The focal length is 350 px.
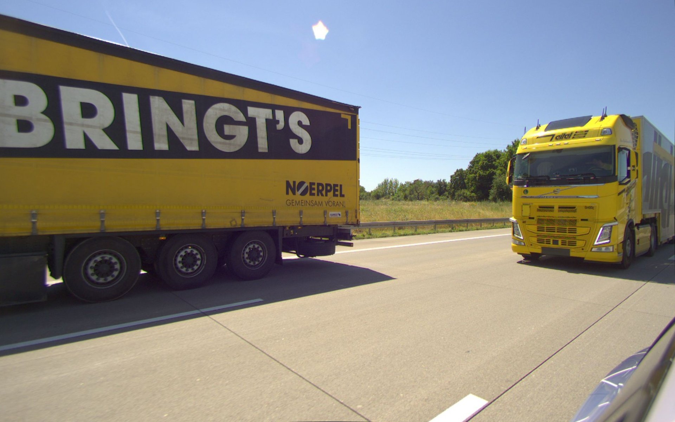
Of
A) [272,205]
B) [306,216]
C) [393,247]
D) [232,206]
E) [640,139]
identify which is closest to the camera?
[232,206]

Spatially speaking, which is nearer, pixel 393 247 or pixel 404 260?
pixel 404 260

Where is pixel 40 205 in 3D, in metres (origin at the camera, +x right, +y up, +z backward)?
(-4.11, 0.02, -4.91)

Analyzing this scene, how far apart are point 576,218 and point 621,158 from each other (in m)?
1.62

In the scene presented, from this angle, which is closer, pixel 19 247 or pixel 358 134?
pixel 19 247

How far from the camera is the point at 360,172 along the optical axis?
911 centimetres

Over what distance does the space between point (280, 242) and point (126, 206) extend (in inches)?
121

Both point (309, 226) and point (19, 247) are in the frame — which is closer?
point (19, 247)

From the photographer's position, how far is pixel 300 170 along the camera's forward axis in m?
7.88

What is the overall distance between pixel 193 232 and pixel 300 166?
2.64 metres

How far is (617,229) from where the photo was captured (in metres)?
8.15

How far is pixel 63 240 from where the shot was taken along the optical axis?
18.1ft

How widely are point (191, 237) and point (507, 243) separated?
12.5 metres

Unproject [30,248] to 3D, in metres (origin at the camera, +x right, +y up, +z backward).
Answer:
(-4.55, -0.60, -5.26)

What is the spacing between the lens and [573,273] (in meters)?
7.77

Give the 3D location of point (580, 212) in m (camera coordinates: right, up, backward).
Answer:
(6.11, -0.12, -8.61)

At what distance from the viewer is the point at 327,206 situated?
830 centimetres

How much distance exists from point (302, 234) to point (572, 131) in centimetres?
731

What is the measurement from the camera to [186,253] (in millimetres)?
6551

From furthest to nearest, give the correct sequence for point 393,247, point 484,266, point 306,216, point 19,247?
point 393,247
point 484,266
point 306,216
point 19,247

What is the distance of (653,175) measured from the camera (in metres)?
10.3

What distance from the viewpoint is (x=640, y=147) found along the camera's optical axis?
945cm

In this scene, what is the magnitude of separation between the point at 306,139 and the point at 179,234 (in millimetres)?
3317
